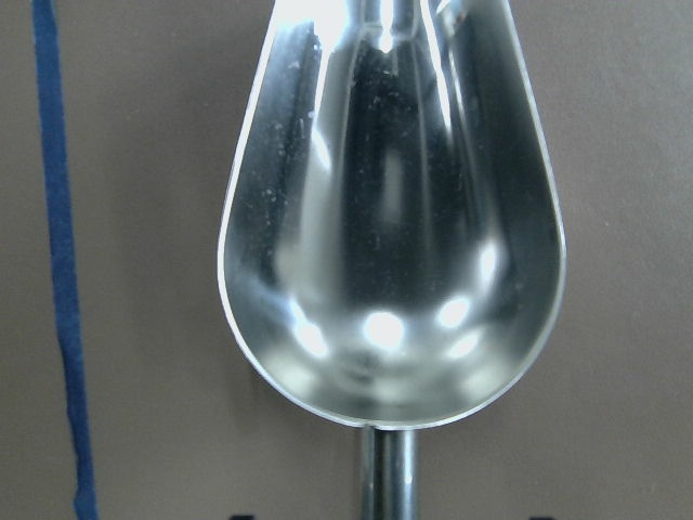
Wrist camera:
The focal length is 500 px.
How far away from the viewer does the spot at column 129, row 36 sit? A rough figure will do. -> About 19 centimeters.
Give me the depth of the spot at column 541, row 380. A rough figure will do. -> Maybe 18 centimeters.
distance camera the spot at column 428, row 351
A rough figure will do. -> I'd say 17 centimeters.
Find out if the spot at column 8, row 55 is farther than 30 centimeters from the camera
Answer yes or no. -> no
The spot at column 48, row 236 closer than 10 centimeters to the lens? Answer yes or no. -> no
